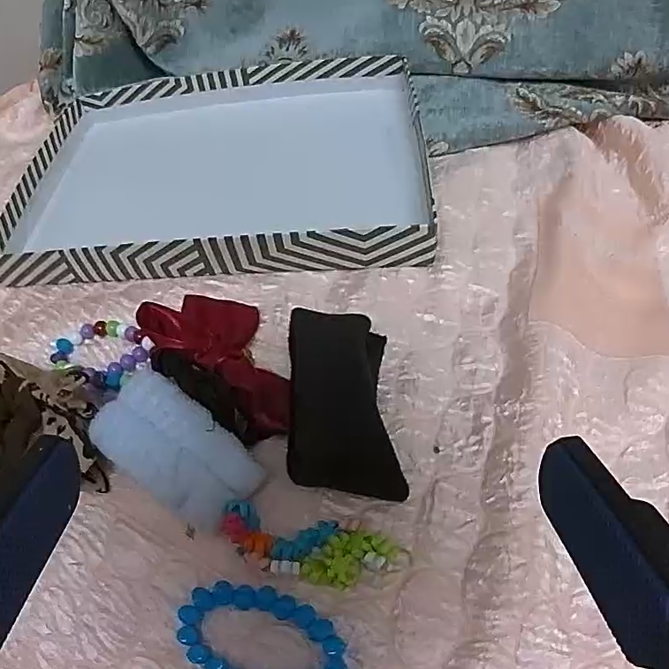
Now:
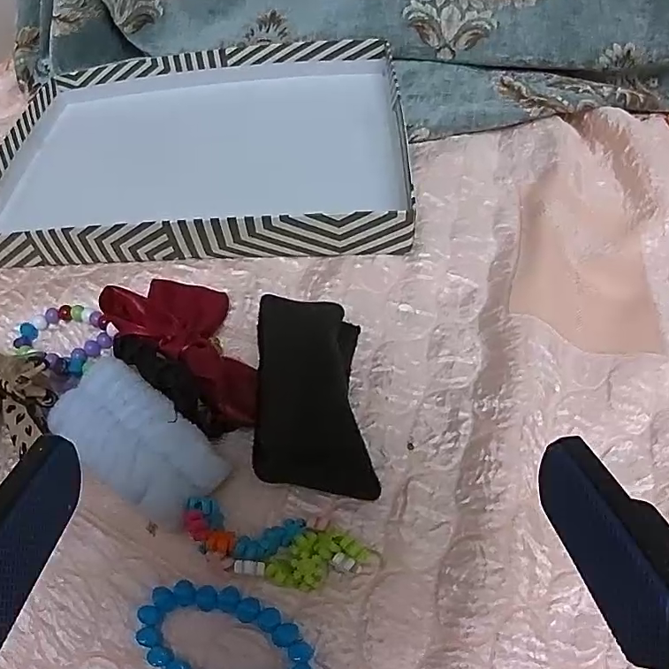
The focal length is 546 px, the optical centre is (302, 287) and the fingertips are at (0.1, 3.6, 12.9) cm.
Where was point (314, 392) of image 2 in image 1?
[343, 400]
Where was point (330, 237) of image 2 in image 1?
[355, 251]
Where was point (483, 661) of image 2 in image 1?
[508, 652]
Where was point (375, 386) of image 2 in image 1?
[402, 393]
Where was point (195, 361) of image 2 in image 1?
[230, 372]
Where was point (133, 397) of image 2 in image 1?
[172, 408]
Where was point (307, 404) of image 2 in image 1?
[337, 411]
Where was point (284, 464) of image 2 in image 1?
[316, 469]
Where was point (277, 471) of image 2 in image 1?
[311, 475]
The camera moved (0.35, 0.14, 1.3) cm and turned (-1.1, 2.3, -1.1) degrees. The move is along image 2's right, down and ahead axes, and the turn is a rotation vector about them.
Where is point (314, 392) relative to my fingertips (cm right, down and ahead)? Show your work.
Match in image 1: (343, 400)
Lens distortion: small
Without the rotation = (343, 400) rotated by (1.1, -2.3, 1.1) degrees = (319, 389)
Parallax in x = 319 − 314 = 5 px, too small to triangulate
Depth ≈ 22.9 cm
Right of the camera = (x − centre x) × depth / focal length = (314 − 302) × 22.9 / 546 = 0.5 cm
Down from the camera = (y − centre y) × depth / focal length = (392 − 287) × 22.9 / 546 = 4.4 cm
Offset = (right, down, depth) − fingertips = (0.5, 4.4, 22.9) − (0.1, 3.6, 12.9) = (0.4, 0.8, 10.0) cm
Between the fingers? no
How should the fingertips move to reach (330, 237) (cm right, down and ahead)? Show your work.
Match in image 1: (355, 251)
Lens distortion: small
Without the rotation = (355, 251) rotated by (1.1, -2.3, 1.1) degrees = (334, 241)
Parallax in x = 334 − 330 = 4 px, too small to triangulate
Depth ≈ 32.2 cm
Right of the camera = (x − centre x) × depth / focal length = (330 − 302) × 32.2 / 546 = 1.7 cm
Down from the camera = (y − centre y) × depth / focal length = (237 − 287) × 32.2 / 546 = -2.9 cm
Offset = (right, down, depth) − fingertips = (1.7, -2.9, 32.2) − (0.1, 3.6, 12.9) = (1.6, -6.5, 19.3) cm
Between the fingers? no
